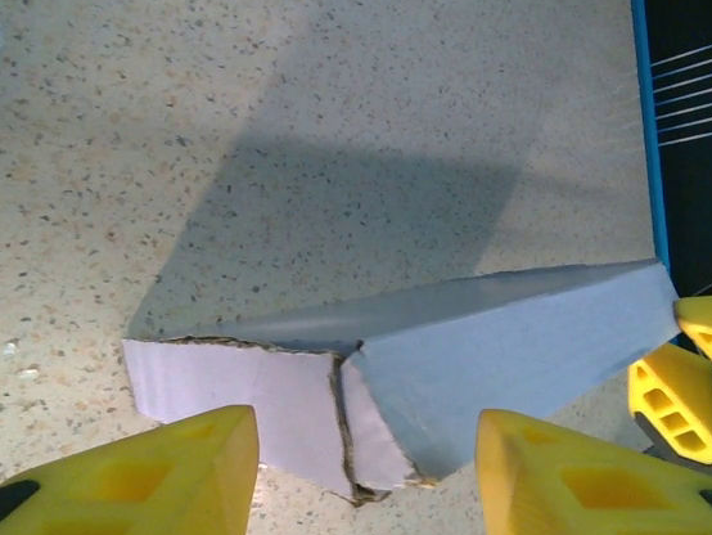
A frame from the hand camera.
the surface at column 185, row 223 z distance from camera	0.217 metres
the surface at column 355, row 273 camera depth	0.280 metres
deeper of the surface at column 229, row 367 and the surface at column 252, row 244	the surface at column 252, row 244
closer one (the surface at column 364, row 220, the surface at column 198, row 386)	the surface at column 198, row 386
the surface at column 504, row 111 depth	0.393 metres
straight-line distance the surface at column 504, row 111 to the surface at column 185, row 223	0.281 metres
